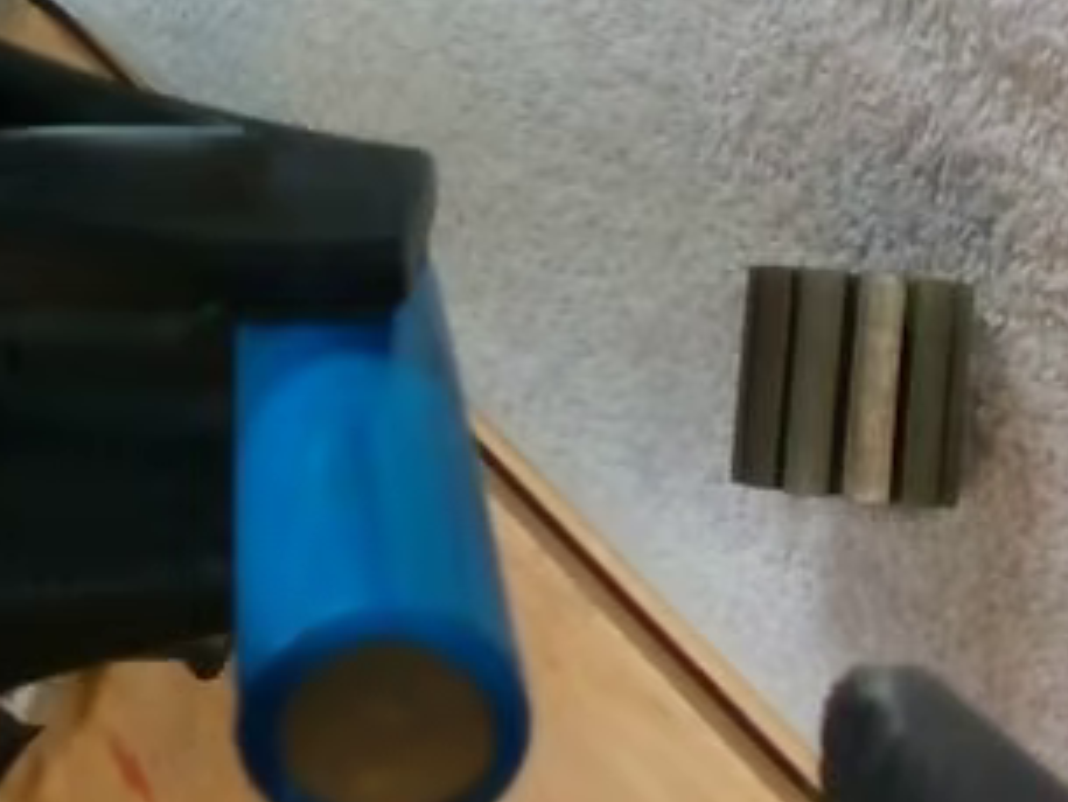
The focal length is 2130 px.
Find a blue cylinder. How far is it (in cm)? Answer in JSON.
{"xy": [379, 684], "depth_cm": 13.1}
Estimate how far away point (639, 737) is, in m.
0.442
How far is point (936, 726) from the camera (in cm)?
10.0
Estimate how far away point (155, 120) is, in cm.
18.4
